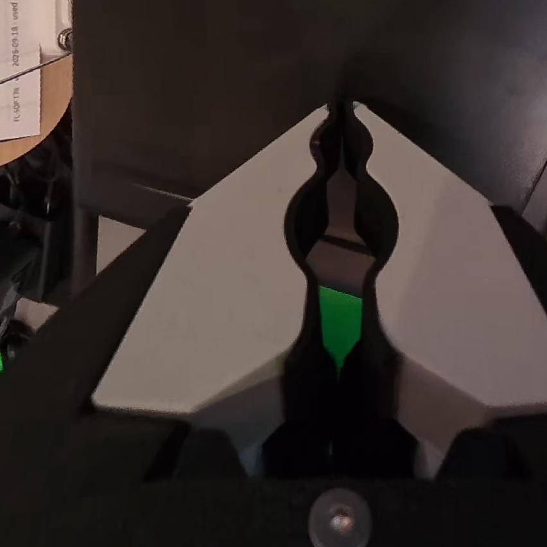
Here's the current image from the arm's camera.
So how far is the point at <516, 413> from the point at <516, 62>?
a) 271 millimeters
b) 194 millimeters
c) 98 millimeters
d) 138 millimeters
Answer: c
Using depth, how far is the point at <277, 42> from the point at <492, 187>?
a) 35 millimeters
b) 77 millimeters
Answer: b
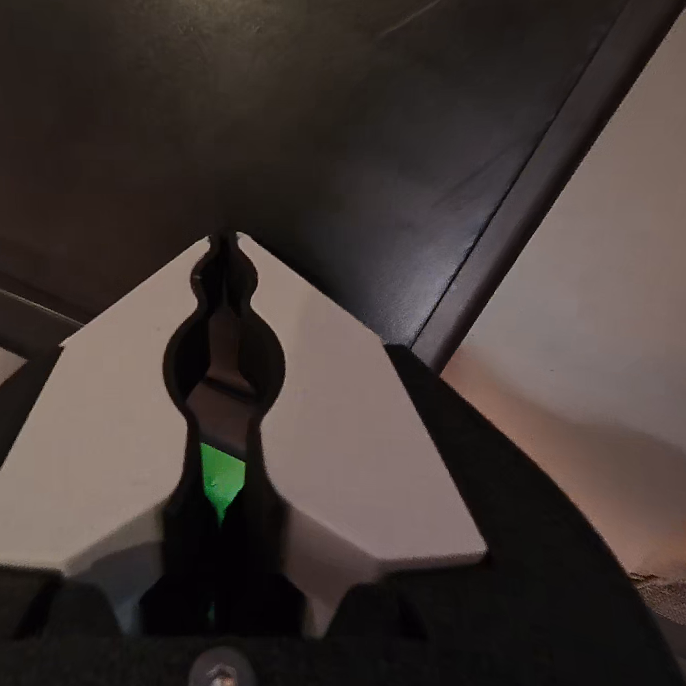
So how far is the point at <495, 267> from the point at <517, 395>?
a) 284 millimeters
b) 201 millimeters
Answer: a
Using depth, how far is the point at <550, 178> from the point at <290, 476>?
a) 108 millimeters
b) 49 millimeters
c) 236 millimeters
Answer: a
